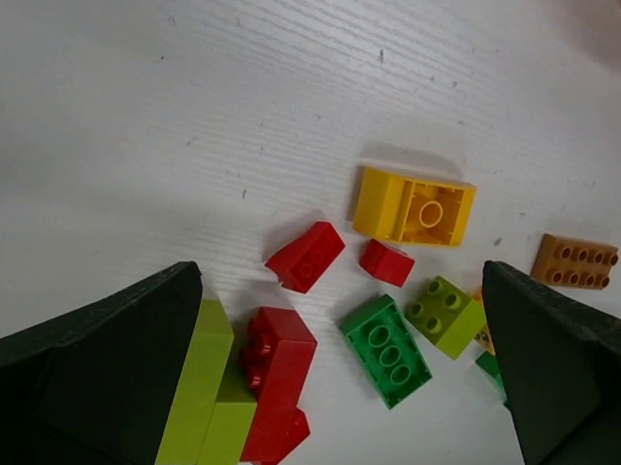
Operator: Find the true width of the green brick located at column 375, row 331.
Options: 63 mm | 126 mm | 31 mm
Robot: 31 mm
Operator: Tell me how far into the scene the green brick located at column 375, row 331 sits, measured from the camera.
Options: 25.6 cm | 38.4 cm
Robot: 25.6 cm
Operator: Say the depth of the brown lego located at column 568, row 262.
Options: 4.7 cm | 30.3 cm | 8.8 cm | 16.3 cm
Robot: 30.3 cm
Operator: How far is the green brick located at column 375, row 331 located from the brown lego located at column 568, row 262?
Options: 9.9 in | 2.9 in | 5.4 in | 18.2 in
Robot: 5.4 in
